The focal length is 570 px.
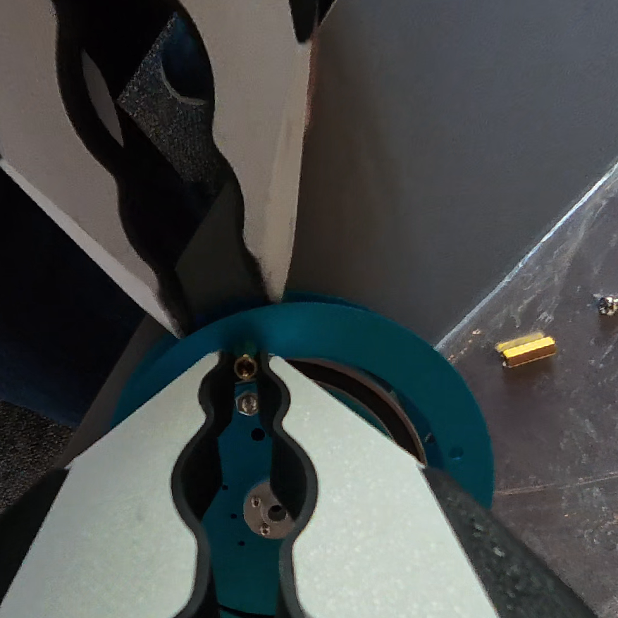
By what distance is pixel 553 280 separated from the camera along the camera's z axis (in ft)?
0.62

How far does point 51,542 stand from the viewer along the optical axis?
7.3 centimetres

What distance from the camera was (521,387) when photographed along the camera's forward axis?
0.19 meters

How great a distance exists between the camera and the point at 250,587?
0.16 metres

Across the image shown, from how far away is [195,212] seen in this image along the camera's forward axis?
0.38 meters

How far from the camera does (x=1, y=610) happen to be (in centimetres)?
6.2

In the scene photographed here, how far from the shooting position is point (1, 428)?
92.4 centimetres

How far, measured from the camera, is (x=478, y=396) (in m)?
0.19
